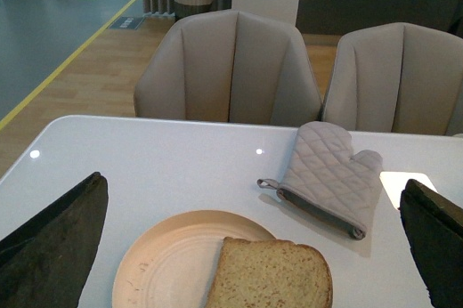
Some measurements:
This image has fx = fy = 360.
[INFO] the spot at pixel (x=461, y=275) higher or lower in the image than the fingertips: lower
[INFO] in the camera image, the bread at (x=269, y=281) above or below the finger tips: below
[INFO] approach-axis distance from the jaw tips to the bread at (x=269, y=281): 18 centimetres
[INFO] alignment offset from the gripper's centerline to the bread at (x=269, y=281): right: 5 centimetres / down: 31 centimetres
